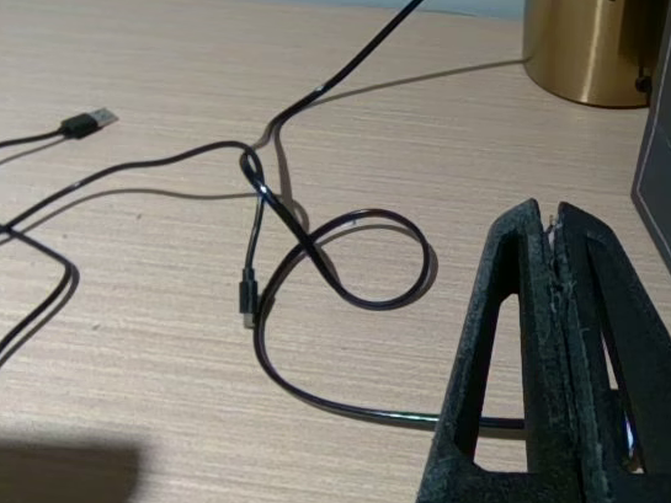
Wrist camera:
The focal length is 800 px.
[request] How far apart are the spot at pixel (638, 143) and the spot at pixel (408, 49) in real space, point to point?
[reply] A string stretched from the spot at pixel (638, 143) to the spot at pixel (408, 49) would measure 18.9 cm.
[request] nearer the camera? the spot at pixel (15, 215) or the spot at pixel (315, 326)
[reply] The spot at pixel (15, 215) and the spot at pixel (315, 326) differ in depth, and the closer of them is the spot at pixel (315, 326).
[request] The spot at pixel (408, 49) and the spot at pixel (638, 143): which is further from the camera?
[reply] Comparing the spot at pixel (408, 49) with the spot at pixel (638, 143), the object at greater depth is the spot at pixel (408, 49).
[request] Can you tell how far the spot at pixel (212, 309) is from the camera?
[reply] The estimated depth of the spot at pixel (212, 309) from the camera is 41.5 cm.
